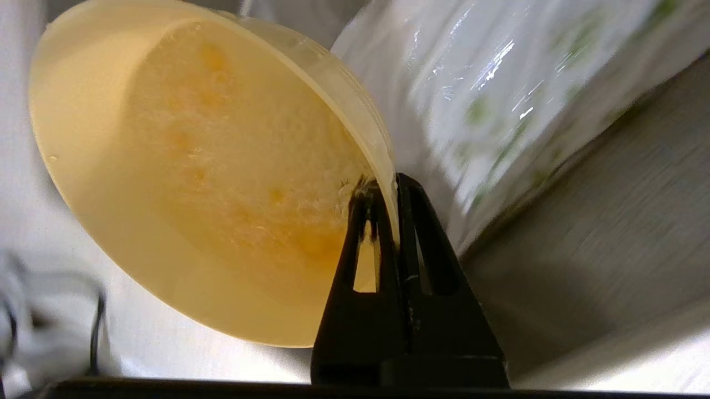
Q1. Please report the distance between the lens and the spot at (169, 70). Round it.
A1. It's 0.13 meters away.

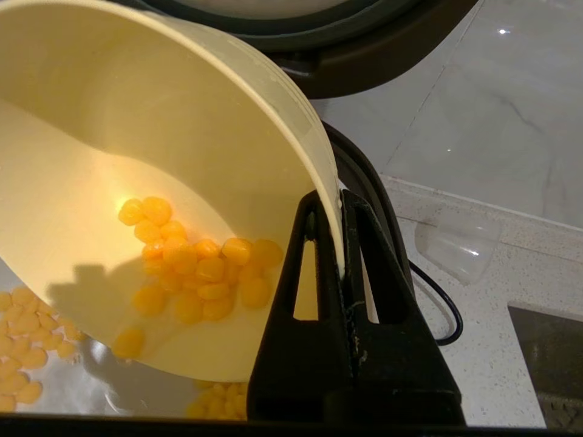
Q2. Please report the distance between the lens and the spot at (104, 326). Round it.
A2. It's 0.17 meters away.

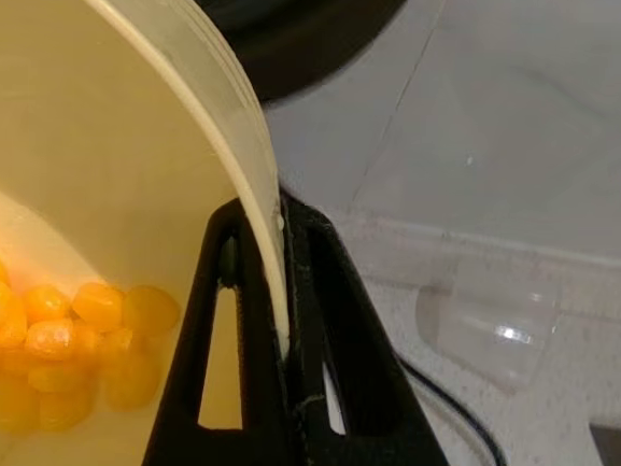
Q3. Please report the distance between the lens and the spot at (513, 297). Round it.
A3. It's 0.55 meters away.

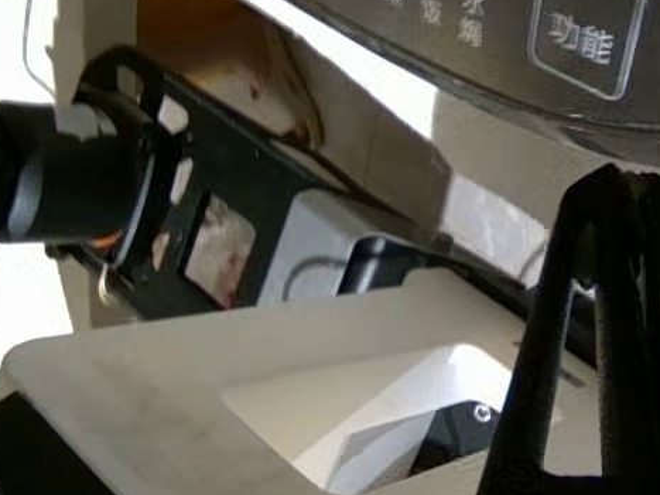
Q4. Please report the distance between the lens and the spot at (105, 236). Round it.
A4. It's 0.57 meters away.

